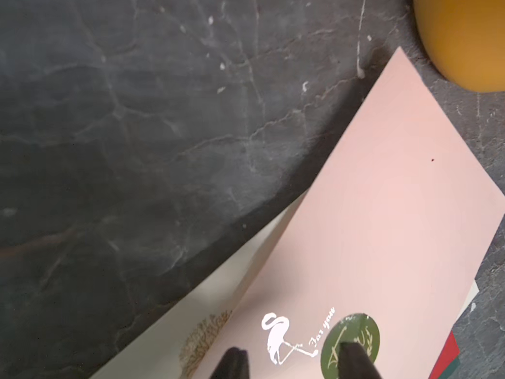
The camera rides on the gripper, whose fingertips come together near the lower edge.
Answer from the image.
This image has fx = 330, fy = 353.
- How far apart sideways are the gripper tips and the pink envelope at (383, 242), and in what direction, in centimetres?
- 4.0 cm right
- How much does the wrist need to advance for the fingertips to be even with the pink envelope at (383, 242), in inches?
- 2.2 in
